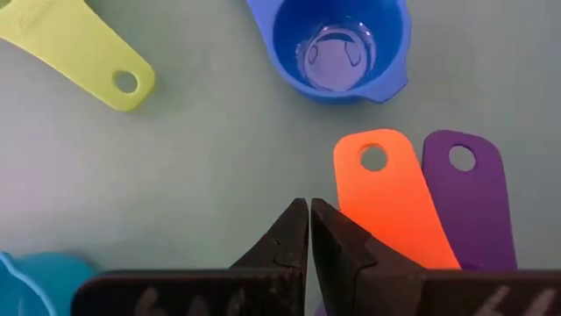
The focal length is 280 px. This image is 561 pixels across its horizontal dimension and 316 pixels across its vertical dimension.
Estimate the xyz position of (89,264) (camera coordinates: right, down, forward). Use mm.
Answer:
(-103, 55, 150)

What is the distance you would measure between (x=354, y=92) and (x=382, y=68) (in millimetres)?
19

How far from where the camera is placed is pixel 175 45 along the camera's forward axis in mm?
148

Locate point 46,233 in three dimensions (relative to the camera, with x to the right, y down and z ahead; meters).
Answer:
(-0.128, 0.039, 0.152)

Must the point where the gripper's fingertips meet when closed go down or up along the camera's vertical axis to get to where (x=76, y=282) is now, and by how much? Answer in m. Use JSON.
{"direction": "down", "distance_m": 0.039}

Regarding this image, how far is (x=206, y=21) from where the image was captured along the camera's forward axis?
5.78 inches

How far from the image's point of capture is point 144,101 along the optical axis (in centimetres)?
14.9

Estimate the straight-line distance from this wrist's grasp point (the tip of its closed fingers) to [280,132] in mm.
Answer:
48

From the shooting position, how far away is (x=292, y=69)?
0.132m

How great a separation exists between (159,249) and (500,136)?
0.177m

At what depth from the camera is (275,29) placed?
0.122m

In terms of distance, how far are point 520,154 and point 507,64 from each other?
0.140ft

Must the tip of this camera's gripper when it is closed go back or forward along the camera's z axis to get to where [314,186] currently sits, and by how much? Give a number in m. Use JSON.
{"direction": "forward", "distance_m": 0.031}

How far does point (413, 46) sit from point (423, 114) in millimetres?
33

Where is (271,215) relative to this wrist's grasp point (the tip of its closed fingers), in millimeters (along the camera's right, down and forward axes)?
(-16, 8, 33)

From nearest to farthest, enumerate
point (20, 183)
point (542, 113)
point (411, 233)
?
point (411, 233) → point (542, 113) → point (20, 183)

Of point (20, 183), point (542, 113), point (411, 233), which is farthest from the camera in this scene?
point (20, 183)

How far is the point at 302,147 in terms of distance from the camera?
141mm

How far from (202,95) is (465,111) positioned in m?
0.130

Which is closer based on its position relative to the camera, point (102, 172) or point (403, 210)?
point (403, 210)

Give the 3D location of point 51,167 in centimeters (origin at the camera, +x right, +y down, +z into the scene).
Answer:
(-12.6, 0.3, 15.3)

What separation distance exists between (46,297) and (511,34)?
0.239 metres

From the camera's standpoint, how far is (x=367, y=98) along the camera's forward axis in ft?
0.371

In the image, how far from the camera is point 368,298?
52 mm

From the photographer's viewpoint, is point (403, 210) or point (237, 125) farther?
point (237, 125)

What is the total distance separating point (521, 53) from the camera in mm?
133

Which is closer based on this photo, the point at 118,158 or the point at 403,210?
the point at 403,210
